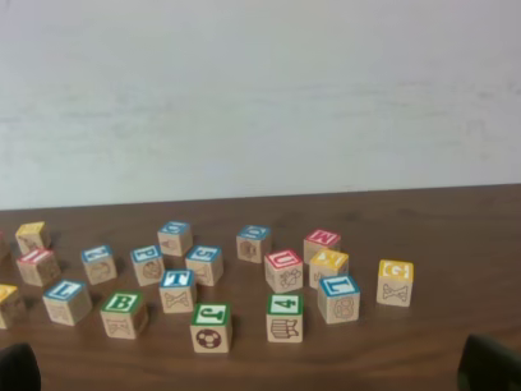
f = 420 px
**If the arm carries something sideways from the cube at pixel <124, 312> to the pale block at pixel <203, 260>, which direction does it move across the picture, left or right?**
Right.

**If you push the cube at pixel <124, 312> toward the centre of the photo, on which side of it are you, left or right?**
Left.

